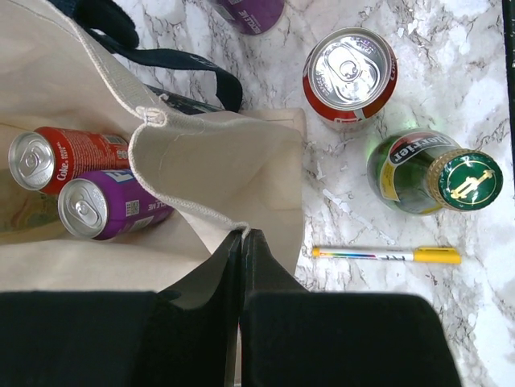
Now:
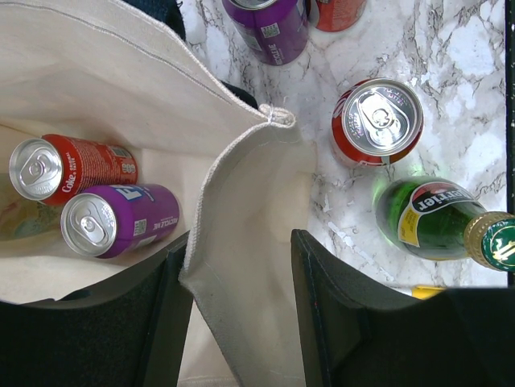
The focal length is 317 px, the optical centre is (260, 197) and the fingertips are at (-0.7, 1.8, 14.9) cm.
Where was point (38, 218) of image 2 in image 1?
[43, 208]
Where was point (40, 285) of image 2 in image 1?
[51, 266]
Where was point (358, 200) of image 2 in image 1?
[351, 164]
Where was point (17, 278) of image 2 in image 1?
[31, 261]
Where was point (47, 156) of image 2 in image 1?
[40, 147]
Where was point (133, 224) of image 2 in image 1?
[125, 205]
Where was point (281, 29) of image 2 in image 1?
out of view
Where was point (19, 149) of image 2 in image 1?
[16, 144]
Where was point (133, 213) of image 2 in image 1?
[124, 194]
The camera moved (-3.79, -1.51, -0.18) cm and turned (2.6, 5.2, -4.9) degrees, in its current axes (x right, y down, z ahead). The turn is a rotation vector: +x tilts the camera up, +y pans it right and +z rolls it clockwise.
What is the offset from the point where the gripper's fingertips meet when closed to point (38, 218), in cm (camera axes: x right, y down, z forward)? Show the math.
Same point in image 1: (43, 208)
Lens distortion: small
Corrected for the turn = (43, 208) rotated by (-2.6, -5.2, 4.9) degrees = (-3, 202)
Disparity in x = -3 - 38 = -41 px
Pixels from centre = -3 - 260 = -263 px
Depth = (focal length × move right - pixels from centre × move ahead) / disparity = (317 × (-3.79) - (-263) × (-0.18)) / (-41) = (-1201.43 - 47.34) / (-41) = -1248.77 / (-41) = 30.5 cm
Right of the camera ≈ -21.7 cm
Down from the camera ≈ 2.1 cm
From the fingertips = (right, down, depth) - fingertips = (-21.7, 2.1, 30.5) - (-0.7, 1.8, 14.9) = (-21.0, 0.3, 15.6) cm
Would closing now pinch that exact spot? no
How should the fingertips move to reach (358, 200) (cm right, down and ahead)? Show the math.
Same point in image 1: (351, 164)
Lens distortion: small
Corrected for the turn = (351, 164) rotated by (-2.6, -5.2, 4.9) degrees = (322, 186)
Disparity in x = 322 - 358 = -36 px
Pixels from centre = 322 - 260 = 62 px
Depth = (focal length × move right - pixels from centre × move ahead) / disparity = (317 × (-3.79) - 62 × (-0.18)) / (-36) = (-1201.43 - (-11.16)) / (-36) = -1190.27 / (-36) = 33.1 cm
Right of the camera = (x - centre x) × depth / focal length = (358 - 260) × 33.1 / 317 = 10.2 cm
Down from the camera = (y - centre y) × depth / focal length = (200 - 197) × 33.1 / 317 = 0.3 cm
From the fingertips = (right, down, depth) - fingertips = (10.2, 0.3, 33.1) - (-0.7, 1.8, 14.9) = (10.9, -1.5, 18.2) cm
Would closing now pinch that exact spot? no
